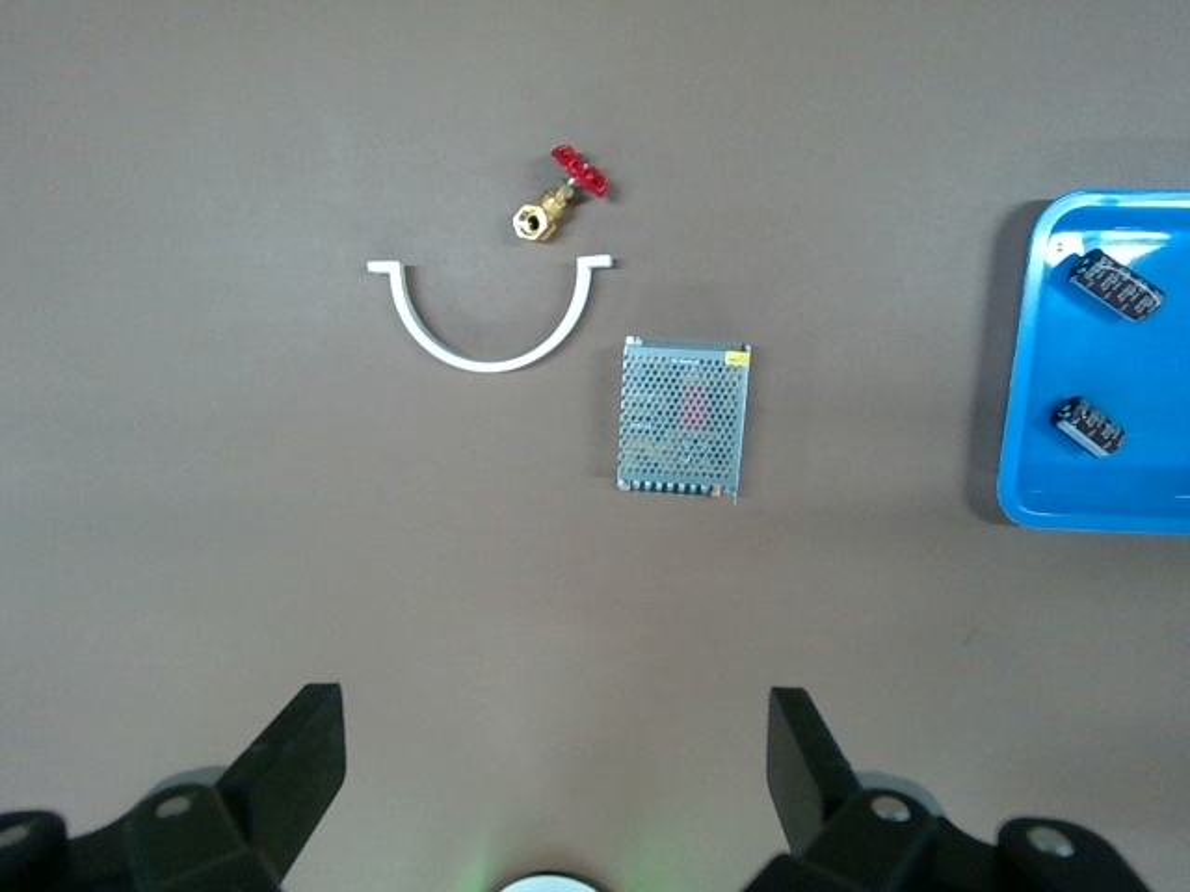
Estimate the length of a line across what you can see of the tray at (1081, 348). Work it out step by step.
Actual span: about 26.4 cm
Opposite edges: (1093, 192), (1093, 530)
Span in pixels = 530 - 192 = 338 px
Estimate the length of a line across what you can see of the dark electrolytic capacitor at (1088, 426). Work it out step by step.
Actual span: about 5.5 cm
Opposite edges: (1060, 405), (1116, 448)
Span in pixels = sqrt((1116 - 1060)^2 + (448 - 405)^2) = 71 px
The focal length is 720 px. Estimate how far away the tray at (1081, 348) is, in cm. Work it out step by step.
Distance from the camera = focal length * actual span / span in pixels = 720 * 26.4 / 338 = 56.2 cm
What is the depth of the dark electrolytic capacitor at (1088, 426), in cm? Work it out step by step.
Distance from the camera = focal length * actual span / span in pixels = 720 * 5.5 / 71 = 55.8 cm
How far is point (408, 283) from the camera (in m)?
0.606
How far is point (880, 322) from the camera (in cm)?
58.8
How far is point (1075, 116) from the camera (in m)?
0.548
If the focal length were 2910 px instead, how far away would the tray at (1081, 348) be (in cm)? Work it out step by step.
Distance from the camera = focal length * actual span / span in pixels = 2910 * 26.4 / 338 = 227.3 cm
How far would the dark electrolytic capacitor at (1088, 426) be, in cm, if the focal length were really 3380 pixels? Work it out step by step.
Distance from the camera = focal length * actual span / span in pixels = 3380 * 5.5 / 71 = 261.8 cm
